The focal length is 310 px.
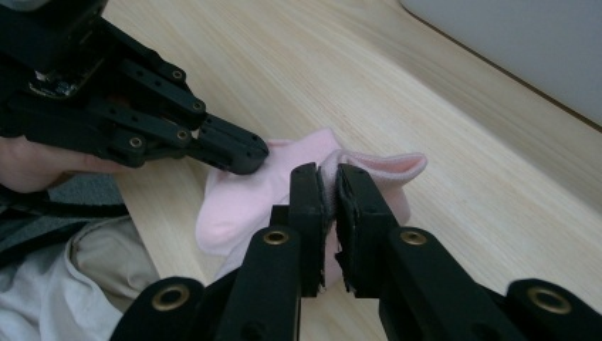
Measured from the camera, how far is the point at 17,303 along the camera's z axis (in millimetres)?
232

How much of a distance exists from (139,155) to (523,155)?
20.7 centimetres

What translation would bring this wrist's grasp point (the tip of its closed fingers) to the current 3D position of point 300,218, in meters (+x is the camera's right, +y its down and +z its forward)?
(-0.009, 0.005, -0.038)

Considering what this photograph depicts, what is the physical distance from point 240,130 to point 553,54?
7.00 inches

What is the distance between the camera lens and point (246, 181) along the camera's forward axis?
0.603 ft

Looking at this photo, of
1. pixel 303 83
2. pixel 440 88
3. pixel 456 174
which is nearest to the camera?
pixel 456 174

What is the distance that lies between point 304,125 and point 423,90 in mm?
84

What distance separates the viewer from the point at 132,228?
0.247 meters

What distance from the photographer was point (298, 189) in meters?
0.085

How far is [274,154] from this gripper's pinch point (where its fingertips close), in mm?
85

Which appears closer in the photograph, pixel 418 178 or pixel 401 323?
pixel 401 323

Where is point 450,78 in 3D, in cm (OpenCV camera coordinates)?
(10.2, -6.2, 20.8)

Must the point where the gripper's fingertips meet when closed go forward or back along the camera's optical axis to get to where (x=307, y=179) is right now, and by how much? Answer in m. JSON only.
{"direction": "back", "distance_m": 0.022}

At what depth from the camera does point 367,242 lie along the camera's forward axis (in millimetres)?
73

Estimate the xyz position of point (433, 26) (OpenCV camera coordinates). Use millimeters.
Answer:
(99, -107, 227)

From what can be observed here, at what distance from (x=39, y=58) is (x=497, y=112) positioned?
23.7 cm

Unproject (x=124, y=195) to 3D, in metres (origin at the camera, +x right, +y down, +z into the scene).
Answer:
(-0.121, 0.017, 0.211)

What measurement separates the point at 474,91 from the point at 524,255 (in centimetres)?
10.5

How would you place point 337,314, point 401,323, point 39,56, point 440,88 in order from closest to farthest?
point 401,323
point 39,56
point 337,314
point 440,88

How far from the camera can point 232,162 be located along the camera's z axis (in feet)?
0.580

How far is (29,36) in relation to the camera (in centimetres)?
11.5

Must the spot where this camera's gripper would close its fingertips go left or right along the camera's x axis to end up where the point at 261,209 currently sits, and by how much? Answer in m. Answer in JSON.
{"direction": "left", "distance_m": 0.031}

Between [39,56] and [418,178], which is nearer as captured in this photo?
[39,56]

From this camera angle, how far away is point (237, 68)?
24.8 centimetres

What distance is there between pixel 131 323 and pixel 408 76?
0.215 metres

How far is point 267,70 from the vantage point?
242 millimetres

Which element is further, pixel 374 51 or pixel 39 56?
pixel 374 51
